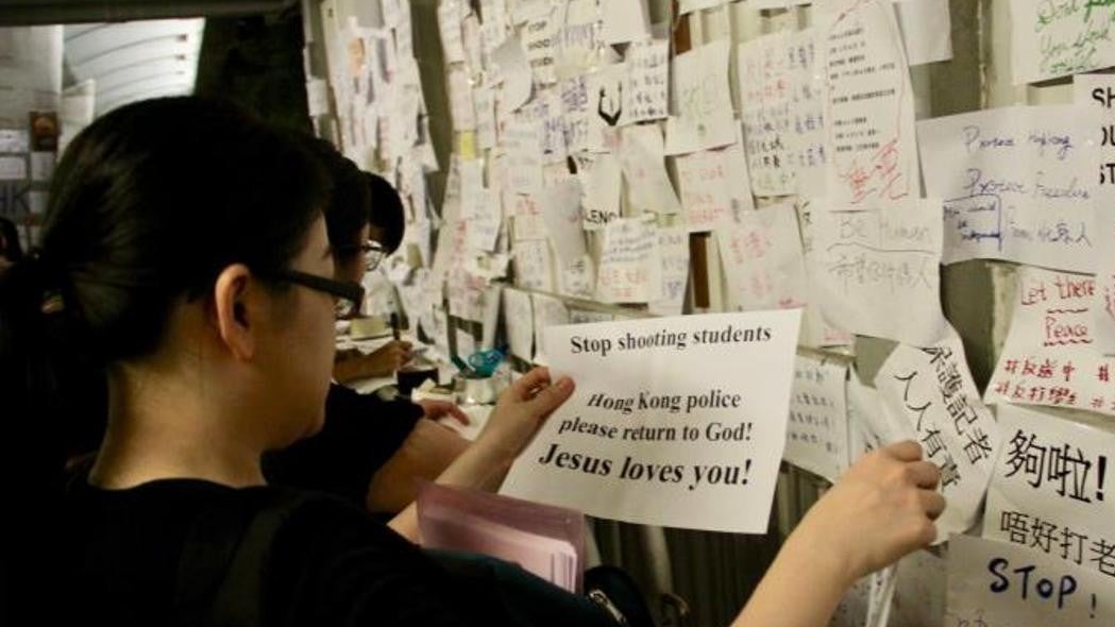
What's the camera depth reading for the black-framed eyeglasses near (326, 287)? In cm, please. Number only. -> 158
